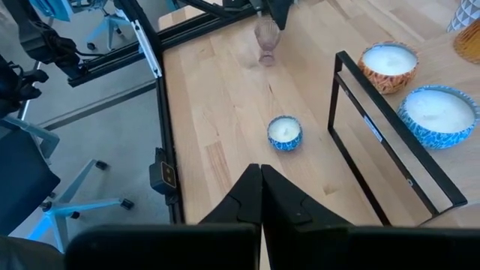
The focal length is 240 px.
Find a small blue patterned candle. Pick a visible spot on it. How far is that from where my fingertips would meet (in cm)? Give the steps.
Where the fingertips would meet: pixel (262, 175), depth ~ 10.9 cm
Small blue patterned candle: pixel (286, 133), depth ~ 43.4 cm
Forward = object depth - fingertip depth = 43.4 - 10.9 = 32.5 cm
Right of the fingertips ~ 7.3 cm
Down from the fingertips ~ -1.8 cm
Straight-line distance = sqrt(forward**2 + right**2 + down**2) = sqrt(32.5**2 + 7.3**2 + (-1.8)**2) = 33.4 cm
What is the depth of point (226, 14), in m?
0.676
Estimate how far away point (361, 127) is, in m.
0.437
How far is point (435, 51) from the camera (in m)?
0.308
